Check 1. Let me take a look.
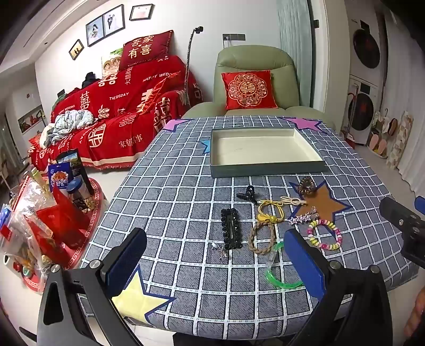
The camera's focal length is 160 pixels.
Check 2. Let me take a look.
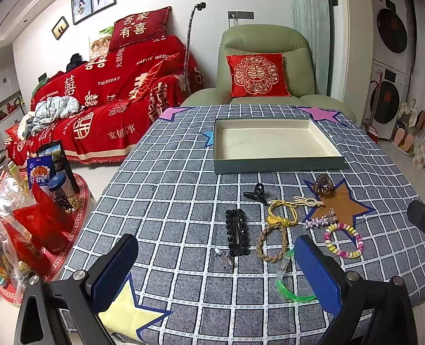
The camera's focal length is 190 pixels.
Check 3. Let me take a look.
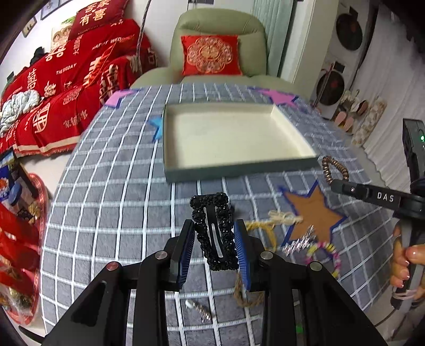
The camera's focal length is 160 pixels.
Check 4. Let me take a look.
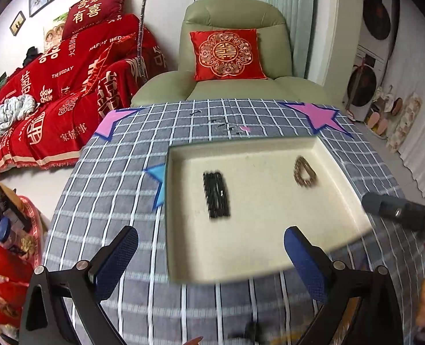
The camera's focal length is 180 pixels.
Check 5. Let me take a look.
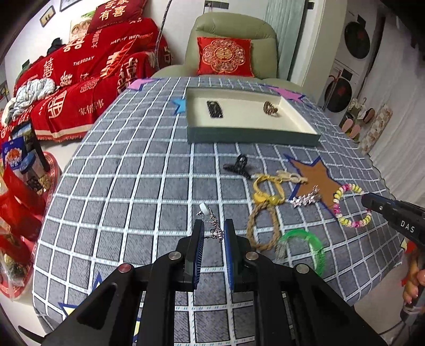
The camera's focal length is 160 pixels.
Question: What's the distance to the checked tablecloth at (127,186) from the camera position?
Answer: roughly 21 cm

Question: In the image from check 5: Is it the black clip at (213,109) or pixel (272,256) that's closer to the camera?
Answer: pixel (272,256)

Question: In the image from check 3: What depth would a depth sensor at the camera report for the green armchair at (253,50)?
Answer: roughly 94 cm

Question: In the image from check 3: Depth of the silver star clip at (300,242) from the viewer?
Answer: roughly 20 cm

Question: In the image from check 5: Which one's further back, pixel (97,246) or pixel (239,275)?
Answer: pixel (97,246)

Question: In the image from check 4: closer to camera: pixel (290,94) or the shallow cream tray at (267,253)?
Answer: the shallow cream tray at (267,253)

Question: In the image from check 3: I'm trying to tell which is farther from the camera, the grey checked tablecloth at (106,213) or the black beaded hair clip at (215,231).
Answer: the grey checked tablecloth

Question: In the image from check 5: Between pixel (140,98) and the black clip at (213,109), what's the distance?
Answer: roughly 23 cm

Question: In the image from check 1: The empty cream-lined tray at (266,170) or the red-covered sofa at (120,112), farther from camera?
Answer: the red-covered sofa

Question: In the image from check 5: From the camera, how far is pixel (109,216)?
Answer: roughly 18 cm

